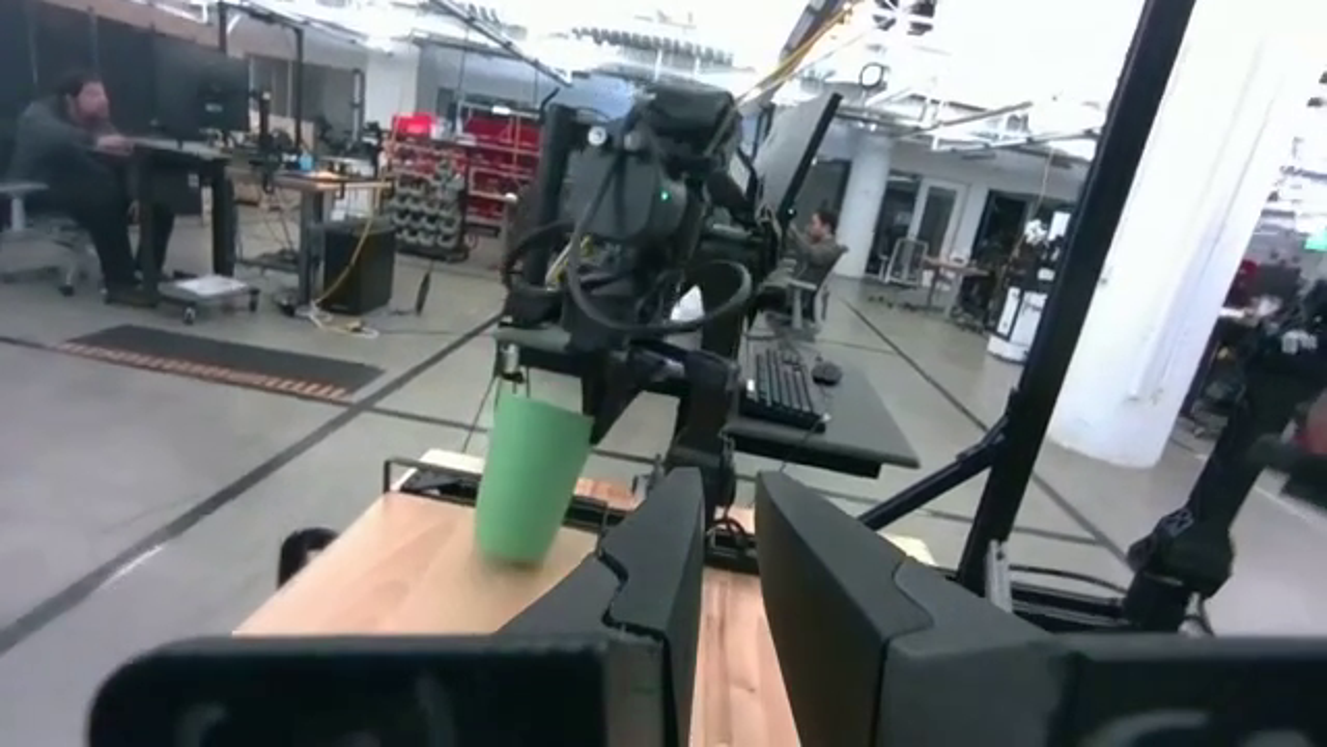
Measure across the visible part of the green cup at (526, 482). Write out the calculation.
True size: about 7.1 cm
Endpoints: (483, 473), (572, 492)
Apparent size = sqrt((572 - 483)^2 + (492 - 473)^2) = 91 px
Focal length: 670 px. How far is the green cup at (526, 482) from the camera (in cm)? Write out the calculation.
Distance = focal length * true size / apparent size = 670 * 7.1 / 91 = 52.3 cm
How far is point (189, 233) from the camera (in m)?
4.025
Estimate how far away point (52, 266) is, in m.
3.794
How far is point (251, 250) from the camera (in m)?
4.348
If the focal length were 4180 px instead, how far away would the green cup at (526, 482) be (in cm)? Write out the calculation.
Distance = focal length * true size / apparent size = 4180 * 7.1 / 91 = 326.1 cm
